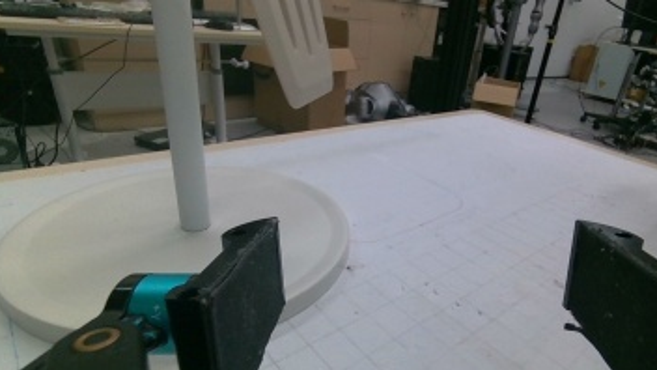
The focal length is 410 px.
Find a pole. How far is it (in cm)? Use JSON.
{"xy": [181, 120], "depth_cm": 23.8}
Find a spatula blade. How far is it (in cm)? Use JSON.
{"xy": [299, 47], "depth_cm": 22.0}
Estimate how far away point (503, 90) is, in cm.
263.5
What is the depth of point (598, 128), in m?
3.398
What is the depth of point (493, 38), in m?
3.522
